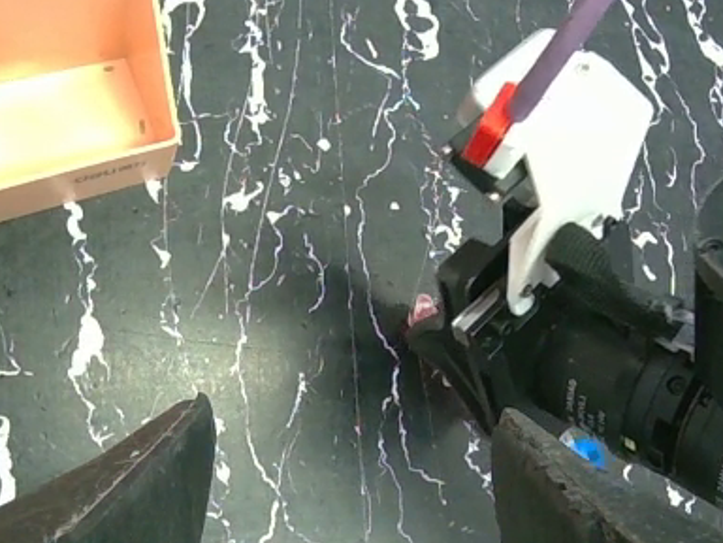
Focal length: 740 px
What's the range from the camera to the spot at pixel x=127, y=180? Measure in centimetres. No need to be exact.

34

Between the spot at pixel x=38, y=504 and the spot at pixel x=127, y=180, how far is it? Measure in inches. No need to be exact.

11

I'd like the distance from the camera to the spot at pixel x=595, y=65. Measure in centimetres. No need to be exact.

23

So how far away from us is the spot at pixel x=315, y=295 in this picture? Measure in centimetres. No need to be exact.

37

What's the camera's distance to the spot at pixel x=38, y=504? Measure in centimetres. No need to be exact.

9

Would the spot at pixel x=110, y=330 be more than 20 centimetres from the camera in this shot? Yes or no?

yes

